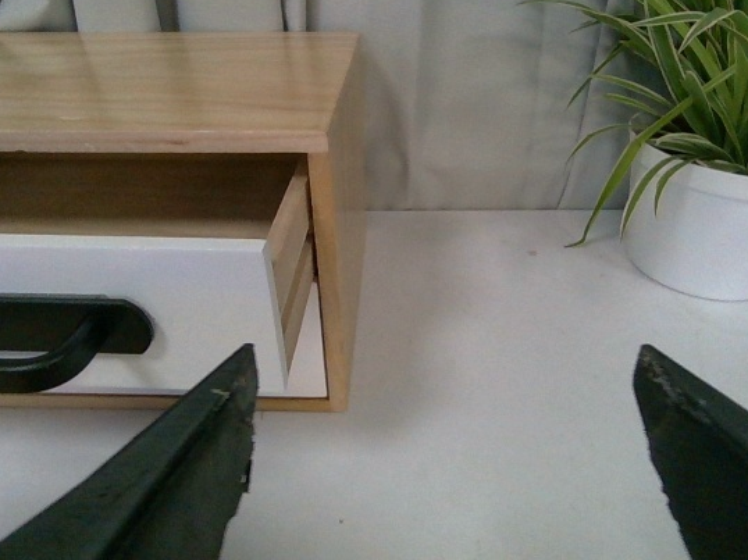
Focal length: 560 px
**Question:** State the distance between the gripper fingertips and the drawer at pixel <127, 284>.
(1) 0.845 m (2) 0.491 m (3) 0.285 m (4) 0.166 m
**Answer:** 4

